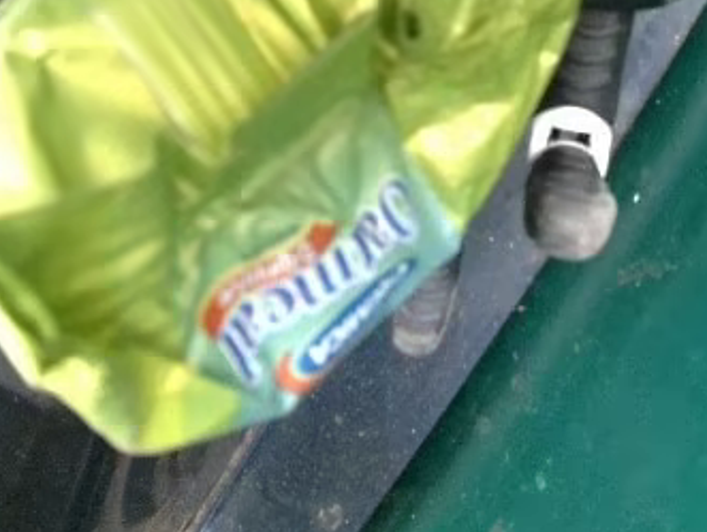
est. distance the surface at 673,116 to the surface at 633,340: 4.7 cm
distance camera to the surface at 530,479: 16.6 cm
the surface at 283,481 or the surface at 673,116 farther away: the surface at 283,481
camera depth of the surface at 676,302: 14.6 cm
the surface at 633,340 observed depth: 15.2 cm
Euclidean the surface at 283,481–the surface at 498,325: 6.1 cm
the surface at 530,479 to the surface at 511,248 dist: 5.0 cm
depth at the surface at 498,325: 16.5 cm
